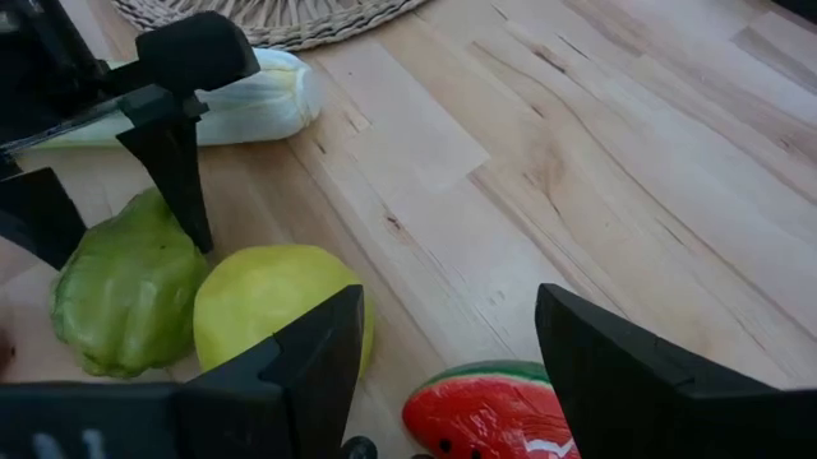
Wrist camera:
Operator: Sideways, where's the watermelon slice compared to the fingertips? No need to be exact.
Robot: Right 2 centimetres
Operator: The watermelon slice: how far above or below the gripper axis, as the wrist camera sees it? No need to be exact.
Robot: Down 8 centimetres
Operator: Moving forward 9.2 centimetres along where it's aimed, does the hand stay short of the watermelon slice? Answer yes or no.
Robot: No
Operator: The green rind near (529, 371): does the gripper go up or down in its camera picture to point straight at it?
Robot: Down
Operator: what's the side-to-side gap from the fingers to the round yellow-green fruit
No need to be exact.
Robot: Left 7 centimetres
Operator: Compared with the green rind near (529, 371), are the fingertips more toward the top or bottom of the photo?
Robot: Top
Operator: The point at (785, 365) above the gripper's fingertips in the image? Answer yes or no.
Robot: No
